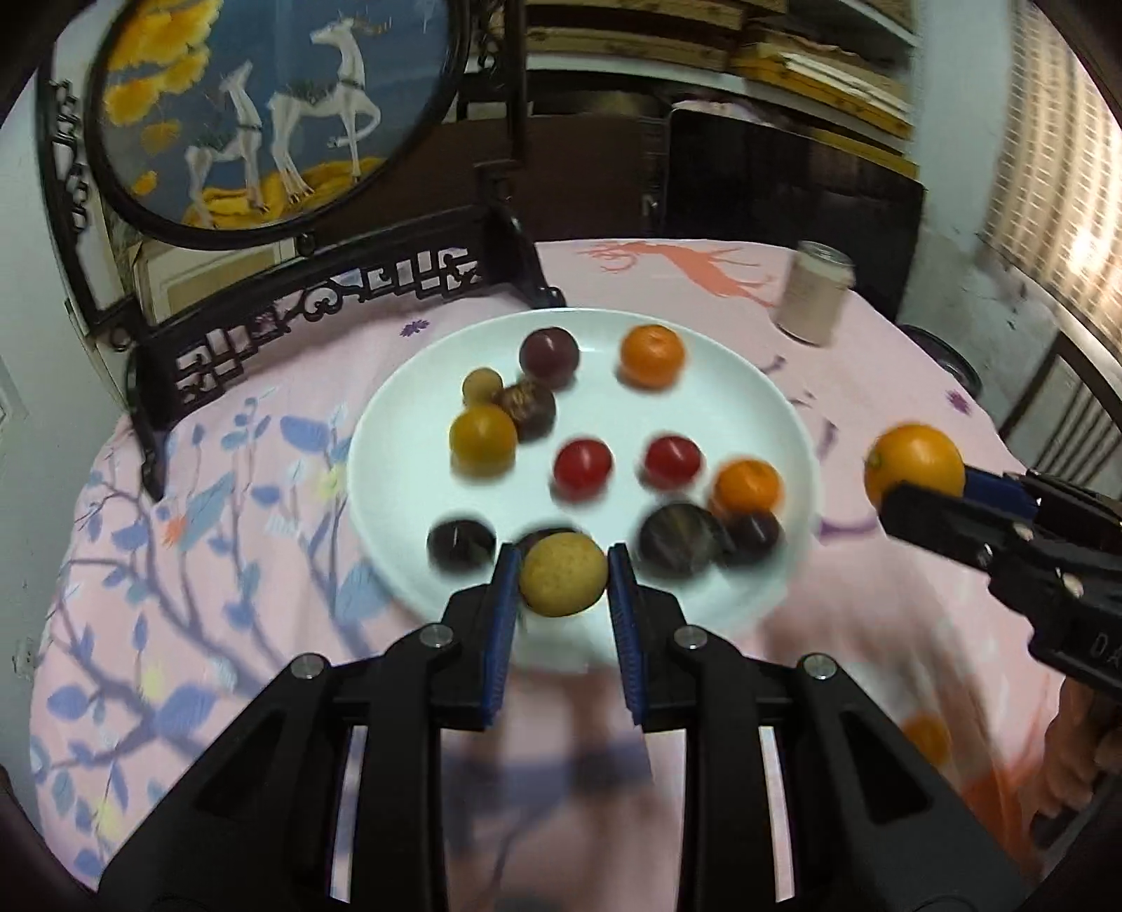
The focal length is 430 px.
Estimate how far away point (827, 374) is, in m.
0.327
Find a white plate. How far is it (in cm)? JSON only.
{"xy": [403, 485], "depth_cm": 22.1}
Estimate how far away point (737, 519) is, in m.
0.182
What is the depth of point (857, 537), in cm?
21.3
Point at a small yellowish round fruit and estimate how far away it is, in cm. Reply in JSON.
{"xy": [562, 581], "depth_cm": 10.9}
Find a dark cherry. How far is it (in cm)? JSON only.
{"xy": [461, 546], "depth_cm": 17.5}
